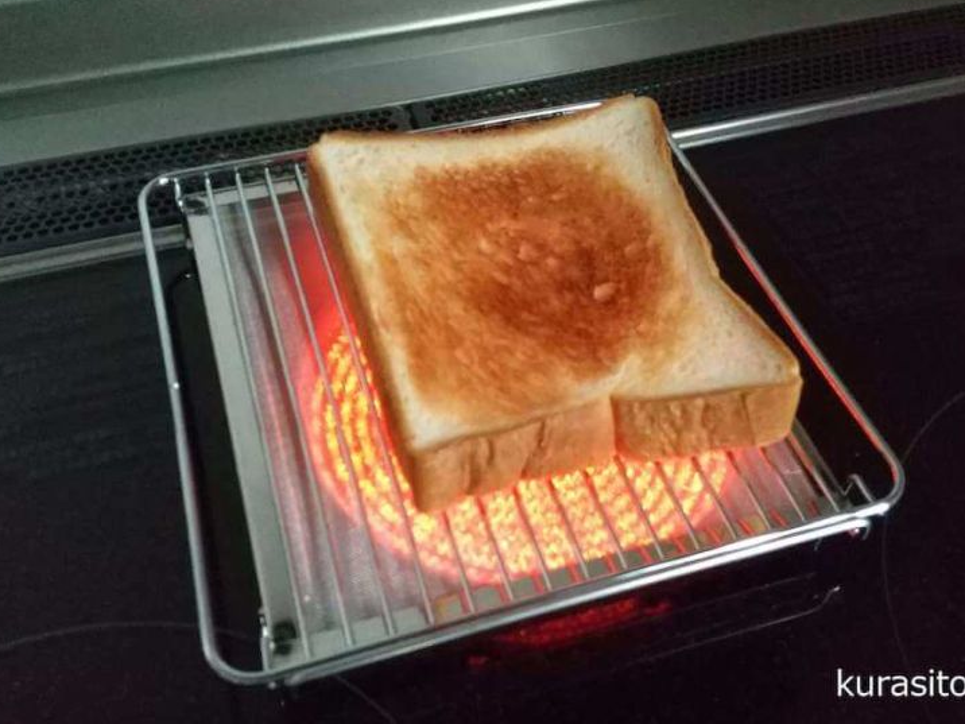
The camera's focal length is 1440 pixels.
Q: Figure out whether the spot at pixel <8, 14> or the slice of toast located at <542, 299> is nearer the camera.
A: slice of toast located at <542, 299>
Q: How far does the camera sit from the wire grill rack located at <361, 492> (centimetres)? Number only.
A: 38.6
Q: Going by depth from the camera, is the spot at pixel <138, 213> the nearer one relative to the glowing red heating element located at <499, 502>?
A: no
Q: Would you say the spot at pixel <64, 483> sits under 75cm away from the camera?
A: yes
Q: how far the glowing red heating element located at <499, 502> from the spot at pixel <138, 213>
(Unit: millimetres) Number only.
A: 166
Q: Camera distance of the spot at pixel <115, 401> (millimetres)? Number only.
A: 428
